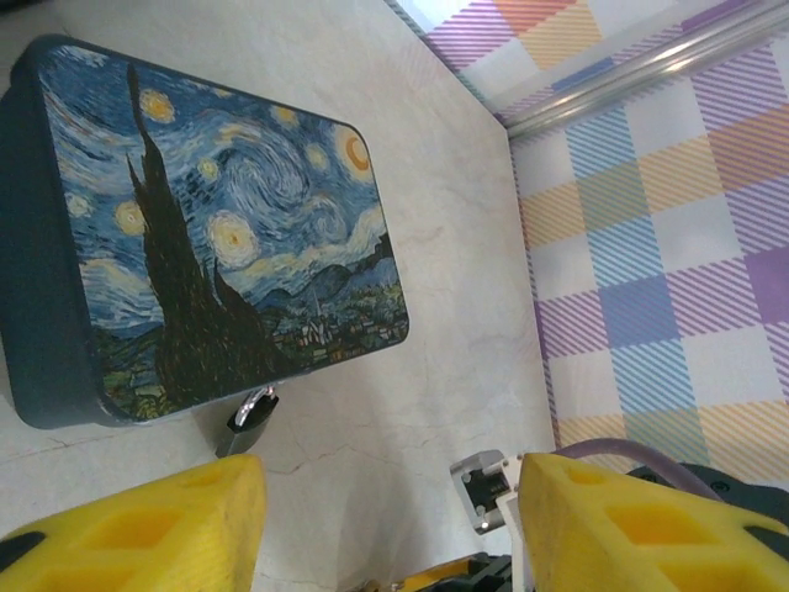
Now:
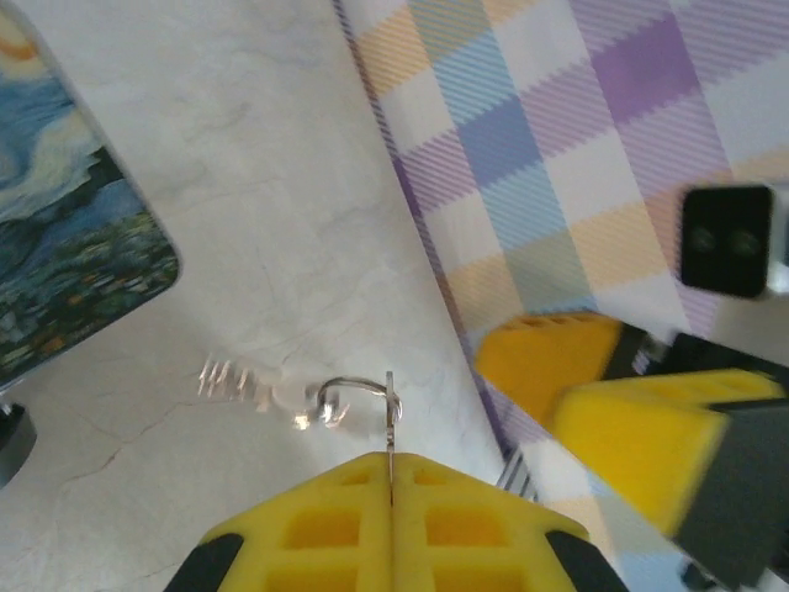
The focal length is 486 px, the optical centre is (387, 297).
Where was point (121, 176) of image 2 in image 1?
[391, 255]
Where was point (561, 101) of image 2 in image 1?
[708, 289]
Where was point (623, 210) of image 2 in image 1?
[762, 405]
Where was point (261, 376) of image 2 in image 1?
[405, 450]
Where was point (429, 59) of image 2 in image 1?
[585, 227]
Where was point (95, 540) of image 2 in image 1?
[271, 530]
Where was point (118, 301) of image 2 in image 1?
[373, 340]
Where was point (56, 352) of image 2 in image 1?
[337, 360]
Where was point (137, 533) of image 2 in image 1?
[296, 540]
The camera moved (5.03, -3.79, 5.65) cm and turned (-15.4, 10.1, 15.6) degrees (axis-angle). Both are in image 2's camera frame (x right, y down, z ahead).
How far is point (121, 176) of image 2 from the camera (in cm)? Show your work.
Match in image 1: (391, 255)
Lens distortion: small
With the camera's turn undone = (391, 255) rotated by (15.4, -10.1, -15.6) degrees = (271, 129)
Disparity in x = 271 - 121 = 150 px
Pixels from centre = 271 - 387 = -116 px
Depth = (focal length * move right - pixels from centre * move ahead) / disparity = (486 * 5.03 - (-116) * 5.65) / 150 = (2444.58 - (-655.4)) / 150 = 3099.98 / 150 = 20.7 cm
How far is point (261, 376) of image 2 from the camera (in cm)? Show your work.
Match in image 1: (405, 450)
Lens distortion: small
With the camera's turn undone = (405, 450) rotated by (15.4, -10.1, -15.6) degrees = (342, 318)
Disparity in x = 342 - 261 = 81 px
Pixels from centre = 342 - 387 = -45 px
Depth = (focal length * move right - pixels from centre * move ahead) / disparity = (486 * 5.03 - (-45) * 5.65) / 81 = (2444.58 - (-254.25)) / 81 = 2698.83 / 81 = 33.3 cm
